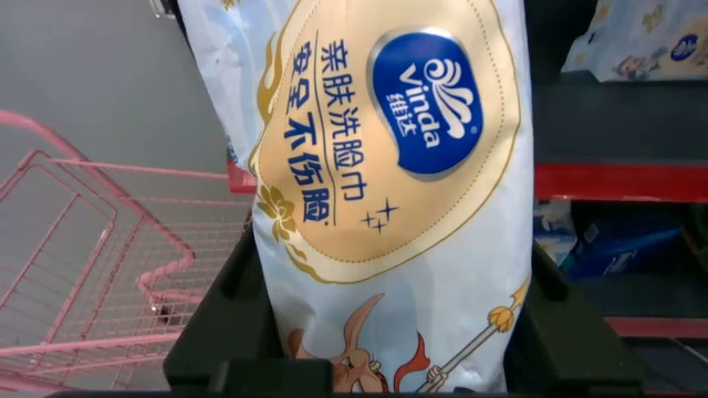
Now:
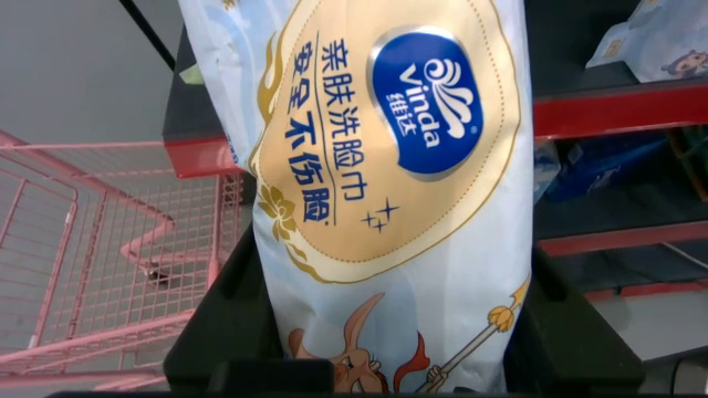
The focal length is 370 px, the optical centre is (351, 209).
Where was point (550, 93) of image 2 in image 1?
[568, 157]
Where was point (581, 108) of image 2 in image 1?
[596, 174]
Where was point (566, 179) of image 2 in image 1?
[582, 257]
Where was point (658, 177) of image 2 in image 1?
[676, 270]
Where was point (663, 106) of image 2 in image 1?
[671, 181]
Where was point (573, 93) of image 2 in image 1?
[589, 160]
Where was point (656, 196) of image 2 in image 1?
[674, 288]
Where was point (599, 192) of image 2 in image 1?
[615, 277]
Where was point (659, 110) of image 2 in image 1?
[668, 184]
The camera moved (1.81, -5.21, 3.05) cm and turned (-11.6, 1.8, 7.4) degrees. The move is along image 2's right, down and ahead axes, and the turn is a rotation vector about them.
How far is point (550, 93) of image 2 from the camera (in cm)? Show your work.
Same point in image 1: (568, 157)
Lens distortion: small
With the camera's turn undone = (568, 157) rotated by (11.6, -1.8, -7.4) degrees = (551, 50)
Disparity in y = 50 - 93 = -43 px
Pixels from centre = 50 - 209 = -159 px
Depth = (focal length * move down - pixels from centre * move ahead) / disparity = (370 * (-5.21) - (-159) * 3.05) / (-43) = (-1927.7 - (-484.95)) / (-43) = -1442.75 / (-43) = 33.6 cm
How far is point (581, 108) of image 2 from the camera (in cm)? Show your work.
Same point in image 1: (596, 174)
Lens distortion: small
With the camera's turn undone = (596, 174) rotated by (11.6, -1.8, -7.4) degrees = (580, 65)
Disparity in y = 65 - 108 = -43 px
Pixels from centre = 65 - 209 = -144 px
Depth = (focal length * move down - pixels from centre * move ahead) / disparity = (370 * (-5.21) - (-144) * 3.05) / (-43) = (-1927.7 - (-439.2)) / (-43) = -1488.5 / (-43) = 34.6 cm
